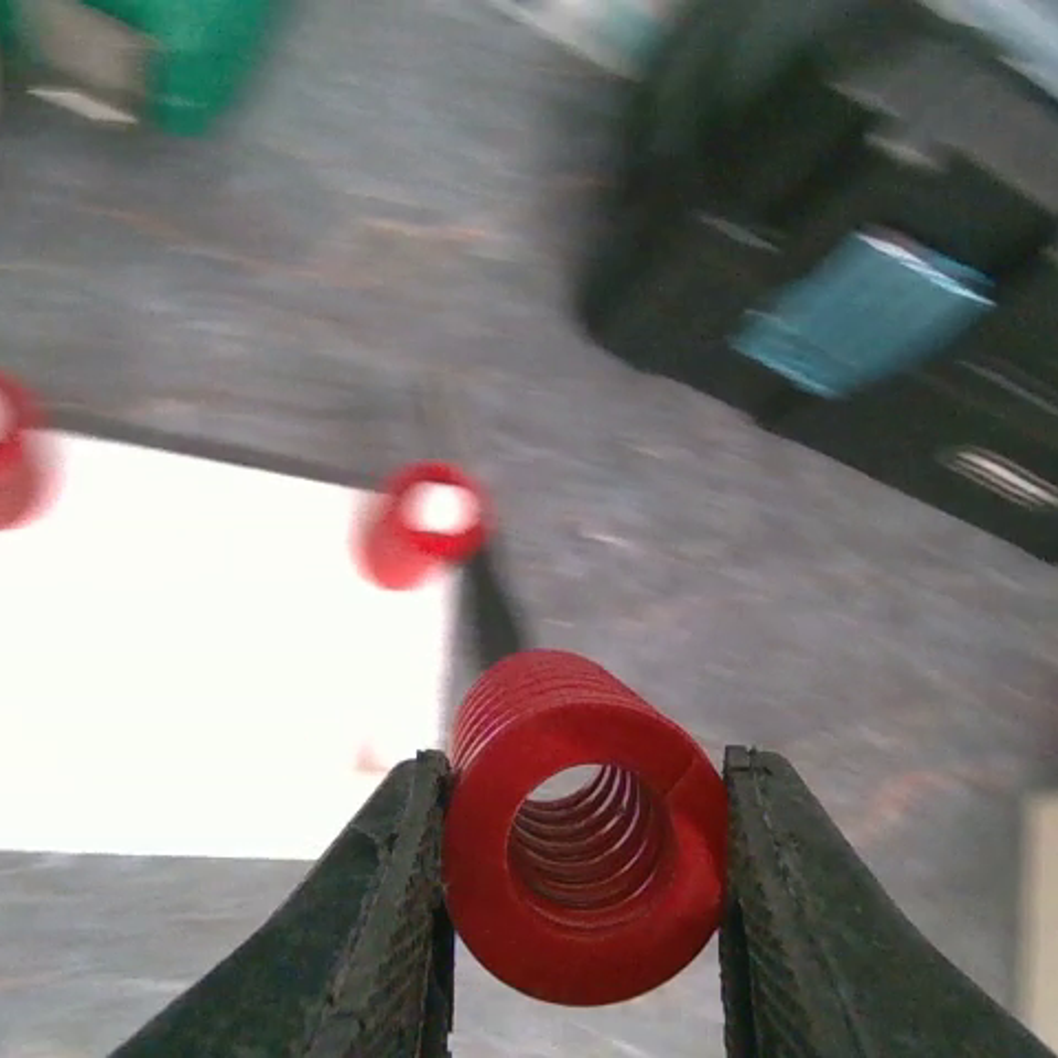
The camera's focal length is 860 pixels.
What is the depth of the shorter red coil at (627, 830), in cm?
8.9
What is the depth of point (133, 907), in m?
0.251
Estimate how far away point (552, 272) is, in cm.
37.9
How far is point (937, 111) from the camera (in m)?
0.246
